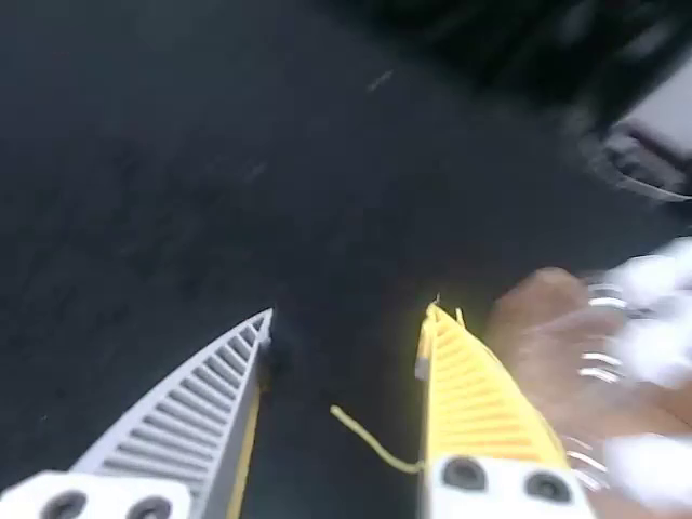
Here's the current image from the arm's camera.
What's the distance from my viewpoint to the spot at pixel 182,22? Roughly is fine.
405 mm.

Which sits closer to the camera, the spot at pixel 395,161 or the spot at pixel 255,477, in this frame?
The spot at pixel 255,477.

Depth reading at the spot at pixel 137,120? Roughly is fine.
346 mm.

closer to camera: the spot at pixel 370,172 or the spot at pixel 383,431?
The spot at pixel 383,431.

How far apart are the spot at pixel 182,22 and the spot at pixel 255,477 in real space, point to point? Roughly is fine.
350 mm.

Depth reading at the spot at pixel 218,185? Roughly is fine.
334 mm.

Roughly how far is the spot at pixel 395,161 from the spot at pixel 137,120 in the actual scene? Roughly is fine.
190 mm.

